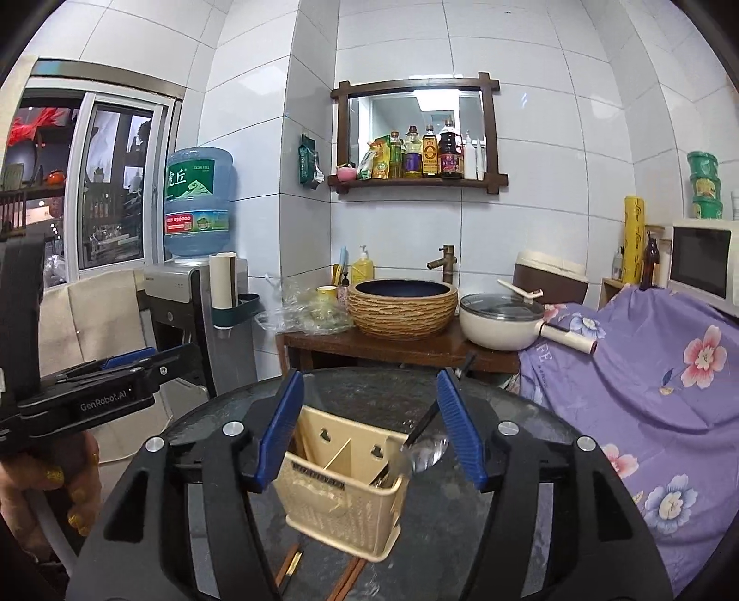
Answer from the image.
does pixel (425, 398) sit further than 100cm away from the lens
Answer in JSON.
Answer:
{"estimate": false}
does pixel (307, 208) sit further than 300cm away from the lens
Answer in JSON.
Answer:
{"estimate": false}
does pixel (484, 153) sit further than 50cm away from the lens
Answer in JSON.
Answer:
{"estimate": true}
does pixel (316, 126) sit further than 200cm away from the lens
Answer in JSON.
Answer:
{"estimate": false}
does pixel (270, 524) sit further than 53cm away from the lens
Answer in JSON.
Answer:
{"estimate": false}
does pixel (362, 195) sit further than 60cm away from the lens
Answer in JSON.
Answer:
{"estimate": true}
